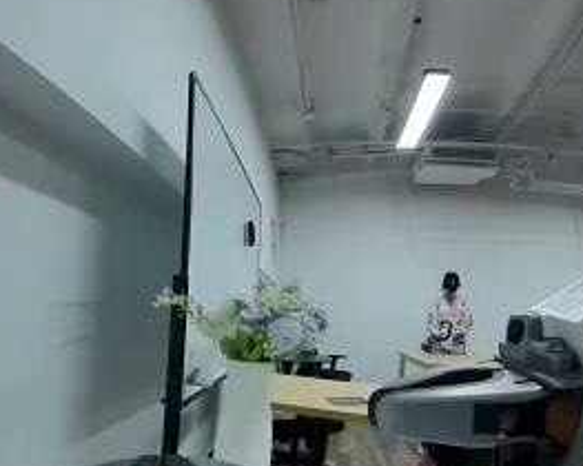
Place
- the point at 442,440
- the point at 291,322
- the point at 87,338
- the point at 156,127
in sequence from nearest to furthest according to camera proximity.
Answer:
the point at 442,440
the point at 291,322
the point at 87,338
the point at 156,127

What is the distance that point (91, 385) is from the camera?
2.650 ft

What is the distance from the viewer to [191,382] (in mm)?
764

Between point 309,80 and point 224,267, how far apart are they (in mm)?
3127

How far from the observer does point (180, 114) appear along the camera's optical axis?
1302 millimetres

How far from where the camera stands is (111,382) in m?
0.92

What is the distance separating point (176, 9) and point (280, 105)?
2678 mm

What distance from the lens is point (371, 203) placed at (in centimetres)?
560.8

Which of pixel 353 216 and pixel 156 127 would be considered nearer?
pixel 156 127

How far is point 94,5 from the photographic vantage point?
695mm

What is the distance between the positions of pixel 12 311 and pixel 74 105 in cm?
49.0

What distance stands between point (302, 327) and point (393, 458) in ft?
10.25

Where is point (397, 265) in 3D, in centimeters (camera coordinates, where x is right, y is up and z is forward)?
(160.7, -45.4, 531.5)

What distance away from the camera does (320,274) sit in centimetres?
538.1

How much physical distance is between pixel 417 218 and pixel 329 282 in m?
1.68

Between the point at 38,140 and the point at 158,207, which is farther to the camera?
the point at 158,207

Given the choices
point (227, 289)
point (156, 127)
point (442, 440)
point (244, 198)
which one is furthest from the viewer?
point (244, 198)

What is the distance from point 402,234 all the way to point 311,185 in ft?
5.27

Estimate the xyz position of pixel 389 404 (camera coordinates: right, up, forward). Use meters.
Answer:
(0.068, -0.105, 0.207)

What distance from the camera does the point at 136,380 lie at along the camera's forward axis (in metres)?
1.09

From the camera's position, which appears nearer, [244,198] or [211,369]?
[211,369]

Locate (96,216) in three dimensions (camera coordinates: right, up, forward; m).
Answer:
(-0.575, 0.067, 0.896)

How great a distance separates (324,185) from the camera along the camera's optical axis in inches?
226.98
